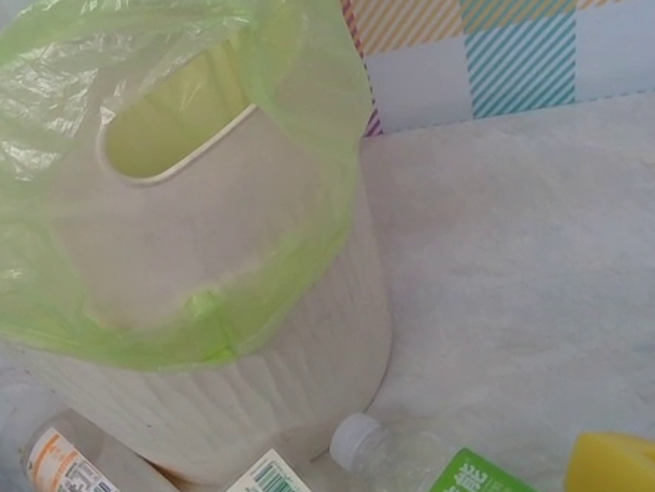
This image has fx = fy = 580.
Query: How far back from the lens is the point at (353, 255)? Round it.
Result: roughly 0.31 m
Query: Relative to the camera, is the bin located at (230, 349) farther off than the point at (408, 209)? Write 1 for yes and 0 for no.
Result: 0
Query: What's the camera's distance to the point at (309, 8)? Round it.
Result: roughly 0.19 m
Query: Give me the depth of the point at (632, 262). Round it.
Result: roughly 0.41 m
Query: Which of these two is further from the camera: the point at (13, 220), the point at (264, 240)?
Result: the point at (264, 240)
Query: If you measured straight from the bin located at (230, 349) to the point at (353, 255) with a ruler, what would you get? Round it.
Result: roughly 0.09 m
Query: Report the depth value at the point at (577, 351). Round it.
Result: roughly 0.37 m
